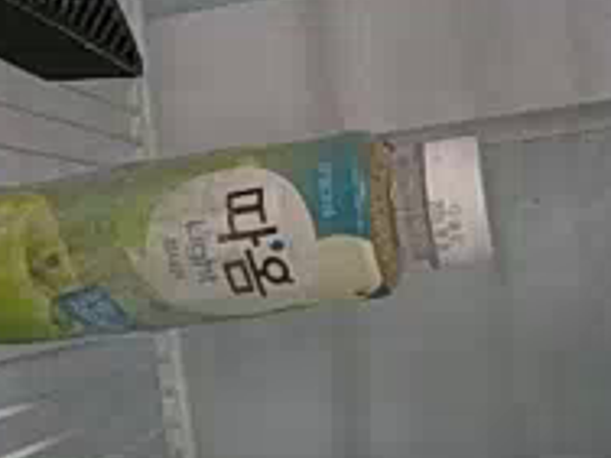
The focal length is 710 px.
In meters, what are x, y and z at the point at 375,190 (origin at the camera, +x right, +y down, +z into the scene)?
(0.021, -0.011, 0.211)

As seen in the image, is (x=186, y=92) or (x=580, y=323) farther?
(x=186, y=92)

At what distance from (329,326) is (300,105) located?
4.82 inches

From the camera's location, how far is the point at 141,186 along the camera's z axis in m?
0.232

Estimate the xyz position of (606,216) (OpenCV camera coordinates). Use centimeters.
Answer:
(16.1, -0.7, 36.1)

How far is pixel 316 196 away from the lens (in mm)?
211

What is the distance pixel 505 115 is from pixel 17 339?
0.249 metres

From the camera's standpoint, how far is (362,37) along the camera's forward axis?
1.261ft

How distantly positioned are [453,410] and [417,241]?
0.191 metres

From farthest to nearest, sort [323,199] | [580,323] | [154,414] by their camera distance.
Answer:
[154,414] → [580,323] → [323,199]

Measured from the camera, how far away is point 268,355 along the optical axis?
401mm

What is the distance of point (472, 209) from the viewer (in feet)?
0.673

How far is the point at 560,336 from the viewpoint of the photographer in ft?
1.186

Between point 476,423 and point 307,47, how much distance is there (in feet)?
0.737

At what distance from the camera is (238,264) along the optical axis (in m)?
0.219

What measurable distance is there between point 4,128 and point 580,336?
0.330 m

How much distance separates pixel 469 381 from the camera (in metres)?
0.372

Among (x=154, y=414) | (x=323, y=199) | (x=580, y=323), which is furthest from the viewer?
(x=154, y=414)

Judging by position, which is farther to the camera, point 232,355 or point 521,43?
point 232,355

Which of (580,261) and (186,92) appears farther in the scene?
(186,92)

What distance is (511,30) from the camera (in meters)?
0.362

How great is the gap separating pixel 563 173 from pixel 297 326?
6.65 inches

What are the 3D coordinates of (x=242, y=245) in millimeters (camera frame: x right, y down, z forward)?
(-18, 5, 217)
